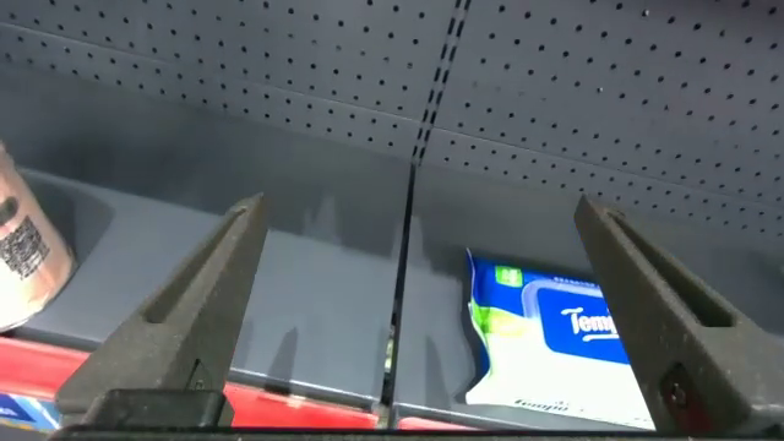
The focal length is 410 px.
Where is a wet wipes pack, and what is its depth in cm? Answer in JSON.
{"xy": [556, 369], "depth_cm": 28.0}
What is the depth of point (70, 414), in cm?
6.3
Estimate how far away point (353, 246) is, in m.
0.376
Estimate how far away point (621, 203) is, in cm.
51.2
